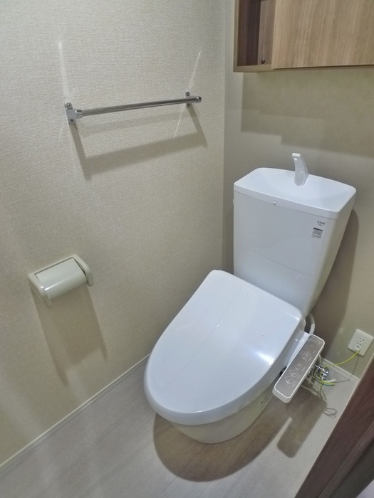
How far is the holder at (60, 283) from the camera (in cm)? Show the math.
Edge pixels: (34, 292), (88, 267)
True size: about 18.3 cm
Apparent size = sqrt((88 - 34)^2 + (292 - 267)^2) = 60 px
Focal length: about 350 px
Depth = focal length * true size / apparent size = 350 * 18.3 / 60 = 106.8 cm
